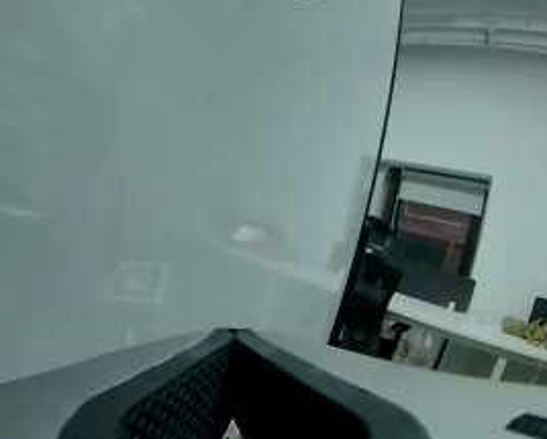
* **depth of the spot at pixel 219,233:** 0.216 m.
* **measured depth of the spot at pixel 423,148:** 2.316 m.
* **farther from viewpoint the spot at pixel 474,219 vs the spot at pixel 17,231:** The spot at pixel 474,219.
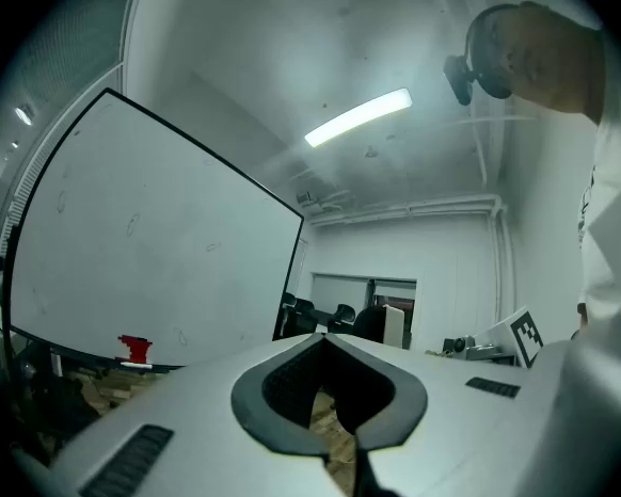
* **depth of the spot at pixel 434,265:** 1.901 m.
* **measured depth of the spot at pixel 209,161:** 0.574 m.
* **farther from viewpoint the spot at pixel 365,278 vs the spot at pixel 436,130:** The spot at pixel 365,278.
